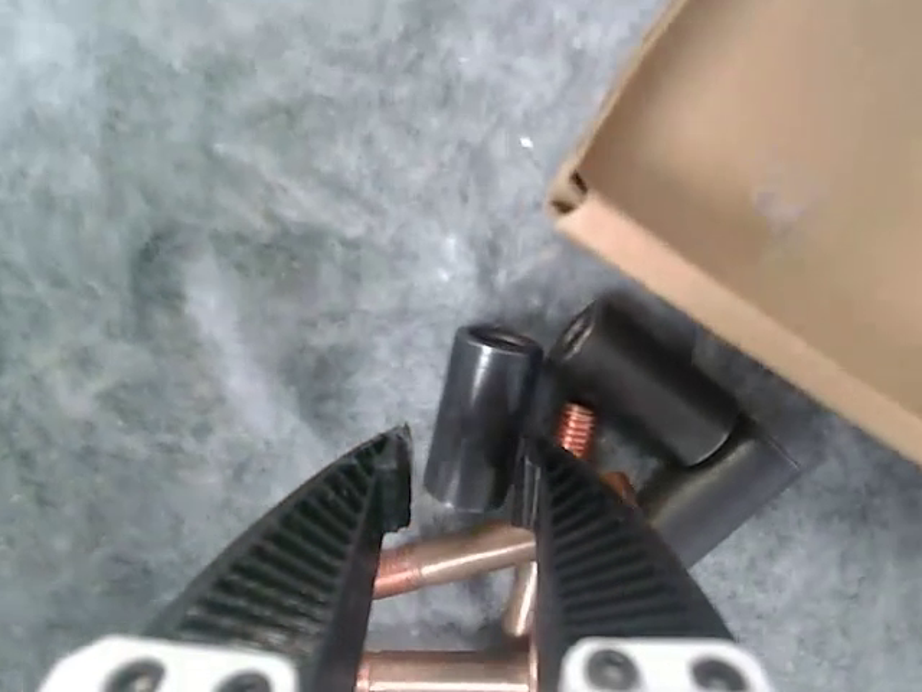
What is the real-world size of the dark sleeve located at (x=484, y=410) at its longest? A rough figure will do. Tell me briefly.
=> About 4 cm.
